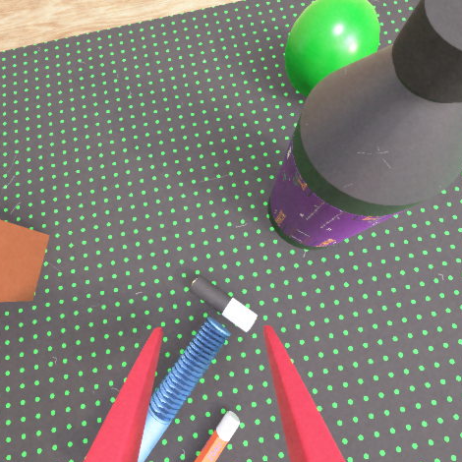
Give the fingertip-relative position of the bolt, gripper frame. Use meters.
0.020 m left; 0.028 m down; 0.016 m back

Before approaching the battery, how far must I move horizontally and vertically to be lined up (meters)?
0.007 m right; 0.006 m up

How far does the hand have to reach forward to get level with the battery (meters)?
~0.018 m

can u tell if the bottle is left or right of gripper
right

Forward gap along the gripper's axis between gripper tips and the ball (meters)?
~0.079 m

